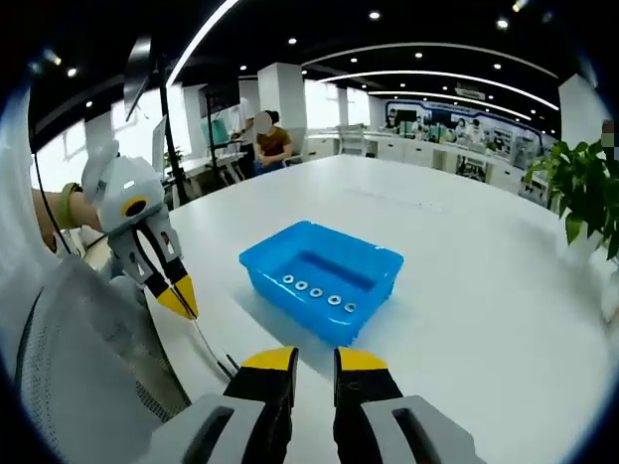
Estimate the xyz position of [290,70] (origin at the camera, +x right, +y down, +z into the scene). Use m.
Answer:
(-0.389, -3.224, 3.223)

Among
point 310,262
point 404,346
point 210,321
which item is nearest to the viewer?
point 404,346

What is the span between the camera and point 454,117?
3.732m

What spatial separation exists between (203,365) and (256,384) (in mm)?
164

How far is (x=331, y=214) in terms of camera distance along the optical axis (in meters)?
0.464

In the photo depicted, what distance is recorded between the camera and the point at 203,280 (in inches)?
11.54

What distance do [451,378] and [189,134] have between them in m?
4.722

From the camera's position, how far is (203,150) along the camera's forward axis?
3.742 m

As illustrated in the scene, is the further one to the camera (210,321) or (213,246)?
(213,246)

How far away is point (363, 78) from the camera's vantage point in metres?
4.447

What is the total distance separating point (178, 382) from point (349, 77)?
5983mm

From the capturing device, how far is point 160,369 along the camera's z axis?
0.162m

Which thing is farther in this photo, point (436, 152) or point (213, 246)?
point (436, 152)

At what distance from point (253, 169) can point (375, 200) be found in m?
1.912

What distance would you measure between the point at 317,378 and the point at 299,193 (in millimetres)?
516

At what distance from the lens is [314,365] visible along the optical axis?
0.170 meters

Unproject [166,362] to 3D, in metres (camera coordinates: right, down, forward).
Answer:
(-0.184, 0.160, 0.180)

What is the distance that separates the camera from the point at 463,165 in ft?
11.844

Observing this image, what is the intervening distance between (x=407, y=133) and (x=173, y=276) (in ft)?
18.529

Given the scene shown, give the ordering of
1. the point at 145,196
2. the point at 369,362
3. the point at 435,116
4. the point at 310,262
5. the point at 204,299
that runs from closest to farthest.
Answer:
1. the point at 369,362
2. the point at 145,196
3. the point at 204,299
4. the point at 310,262
5. the point at 435,116

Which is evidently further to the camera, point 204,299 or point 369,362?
point 204,299

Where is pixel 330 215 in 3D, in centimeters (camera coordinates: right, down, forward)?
(4.6, -3.7, 46.0)

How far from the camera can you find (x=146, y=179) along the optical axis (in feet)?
0.473
